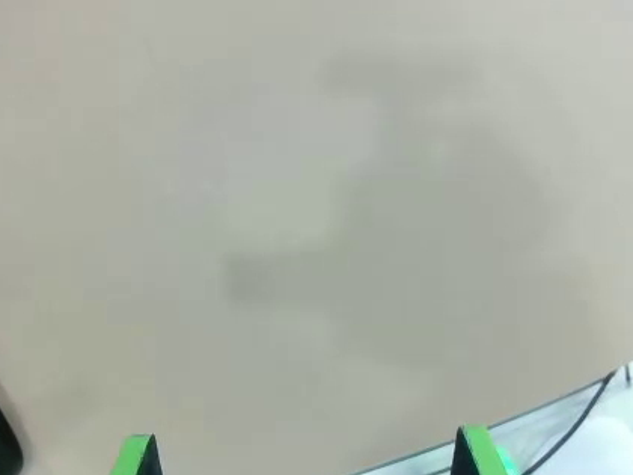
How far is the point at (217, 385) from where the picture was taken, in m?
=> 0.325 meters
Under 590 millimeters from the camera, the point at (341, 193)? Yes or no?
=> yes
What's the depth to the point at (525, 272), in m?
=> 0.322 meters
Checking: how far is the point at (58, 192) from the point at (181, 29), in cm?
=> 12.0 centimeters
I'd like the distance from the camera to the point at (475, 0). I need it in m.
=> 0.293 meters
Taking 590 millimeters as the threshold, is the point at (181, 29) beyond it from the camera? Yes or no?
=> no
